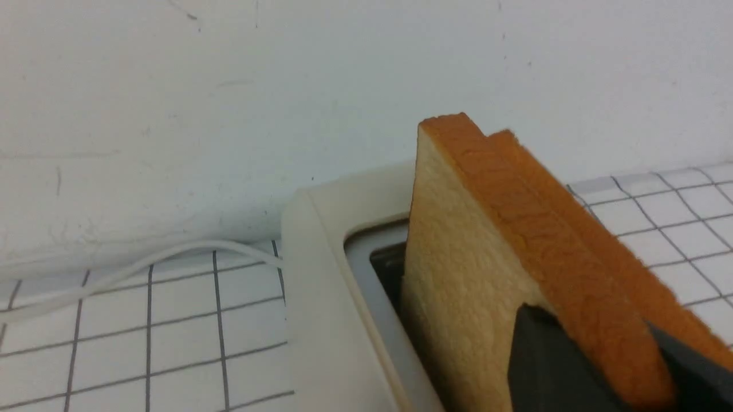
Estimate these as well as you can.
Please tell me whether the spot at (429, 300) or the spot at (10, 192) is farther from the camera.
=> the spot at (10, 192)
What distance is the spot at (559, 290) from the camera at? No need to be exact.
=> 0.10m
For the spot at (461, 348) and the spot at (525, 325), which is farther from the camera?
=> the spot at (461, 348)
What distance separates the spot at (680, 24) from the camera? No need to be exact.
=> 0.42m
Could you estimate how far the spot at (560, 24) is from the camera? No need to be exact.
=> 0.39m
